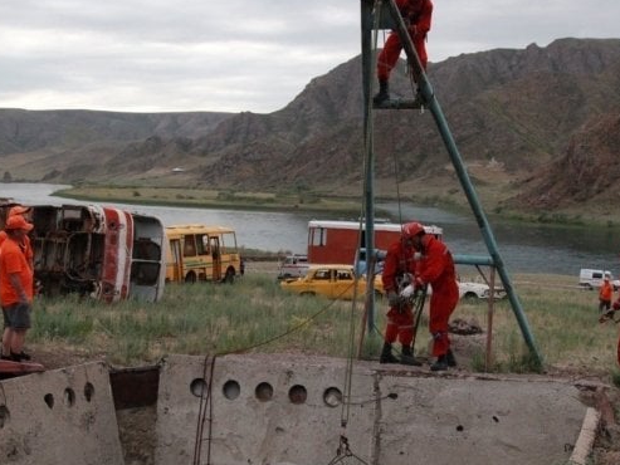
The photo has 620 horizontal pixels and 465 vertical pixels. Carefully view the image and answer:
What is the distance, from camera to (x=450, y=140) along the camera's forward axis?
443 inches

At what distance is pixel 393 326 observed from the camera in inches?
431

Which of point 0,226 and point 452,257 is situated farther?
point 0,226

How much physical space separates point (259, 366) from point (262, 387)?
22cm

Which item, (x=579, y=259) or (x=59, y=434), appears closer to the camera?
(x=59, y=434)

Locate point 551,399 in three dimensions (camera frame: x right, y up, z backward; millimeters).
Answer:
(2382, -1644, -9445)

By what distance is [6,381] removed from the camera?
873 cm

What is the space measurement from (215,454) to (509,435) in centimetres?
300

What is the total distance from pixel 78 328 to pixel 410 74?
17.3ft

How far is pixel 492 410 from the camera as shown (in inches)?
376

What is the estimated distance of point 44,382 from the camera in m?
9.10

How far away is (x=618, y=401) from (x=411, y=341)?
7.83 feet

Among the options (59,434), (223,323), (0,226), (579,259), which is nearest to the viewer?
(59,434)

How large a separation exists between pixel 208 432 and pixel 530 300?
64.7 feet

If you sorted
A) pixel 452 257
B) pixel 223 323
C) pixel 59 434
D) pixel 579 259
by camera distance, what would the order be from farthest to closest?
pixel 579 259, pixel 223 323, pixel 452 257, pixel 59 434

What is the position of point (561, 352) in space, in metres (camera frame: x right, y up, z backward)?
(3.62, -1.73, -13.78)

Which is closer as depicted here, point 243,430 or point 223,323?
point 243,430

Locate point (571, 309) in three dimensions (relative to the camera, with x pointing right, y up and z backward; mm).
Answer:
(6552, -1936, -24019)

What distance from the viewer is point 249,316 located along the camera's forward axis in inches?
622

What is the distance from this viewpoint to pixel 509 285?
11565mm

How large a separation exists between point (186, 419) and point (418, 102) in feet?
14.6

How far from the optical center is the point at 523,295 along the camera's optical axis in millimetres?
32423

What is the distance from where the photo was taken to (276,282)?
30699 mm
